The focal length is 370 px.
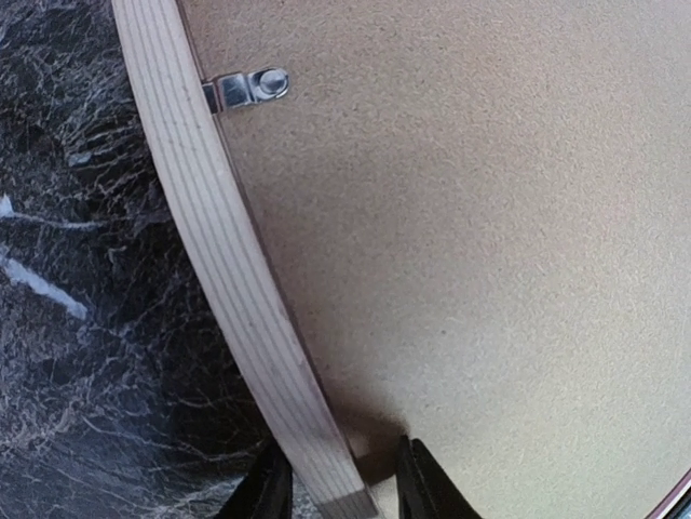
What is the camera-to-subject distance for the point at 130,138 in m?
0.082

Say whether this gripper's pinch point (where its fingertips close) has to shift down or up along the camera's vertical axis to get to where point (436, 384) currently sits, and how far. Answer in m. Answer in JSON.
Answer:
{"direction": "up", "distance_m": 0.020}

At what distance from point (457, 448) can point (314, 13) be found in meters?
0.132

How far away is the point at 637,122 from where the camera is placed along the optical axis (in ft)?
0.332

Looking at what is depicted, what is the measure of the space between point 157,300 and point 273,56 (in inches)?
2.69

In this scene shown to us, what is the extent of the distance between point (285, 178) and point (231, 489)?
0.310 ft

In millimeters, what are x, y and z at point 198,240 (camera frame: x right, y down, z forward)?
(-29, -4, 75)

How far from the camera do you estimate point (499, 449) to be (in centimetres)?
10.5

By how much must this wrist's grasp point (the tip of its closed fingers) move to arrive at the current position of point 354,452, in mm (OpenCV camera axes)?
(3, 1, 4)

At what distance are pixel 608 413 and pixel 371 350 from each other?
111 millimetres

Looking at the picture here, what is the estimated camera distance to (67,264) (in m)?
0.082

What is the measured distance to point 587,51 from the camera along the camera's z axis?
9.4 centimetres

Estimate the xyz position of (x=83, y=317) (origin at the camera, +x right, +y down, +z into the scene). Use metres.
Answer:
(-0.069, 0.015, 0.085)

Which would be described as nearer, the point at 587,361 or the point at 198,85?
the point at 198,85

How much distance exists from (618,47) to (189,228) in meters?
0.161

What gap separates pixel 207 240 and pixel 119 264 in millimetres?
32

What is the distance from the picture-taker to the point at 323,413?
82mm

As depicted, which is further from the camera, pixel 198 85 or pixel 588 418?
pixel 588 418

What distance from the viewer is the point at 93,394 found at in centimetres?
8.7

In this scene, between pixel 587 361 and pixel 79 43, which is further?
pixel 587 361

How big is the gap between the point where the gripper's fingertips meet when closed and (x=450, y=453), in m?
0.036

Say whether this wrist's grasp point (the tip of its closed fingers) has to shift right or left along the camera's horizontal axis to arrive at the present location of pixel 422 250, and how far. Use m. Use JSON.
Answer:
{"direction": "right", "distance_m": 0.020}

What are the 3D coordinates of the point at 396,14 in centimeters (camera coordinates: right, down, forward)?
(1.7, -6.7, 8.5)

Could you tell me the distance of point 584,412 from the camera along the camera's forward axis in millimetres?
110

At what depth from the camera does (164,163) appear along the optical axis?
73mm
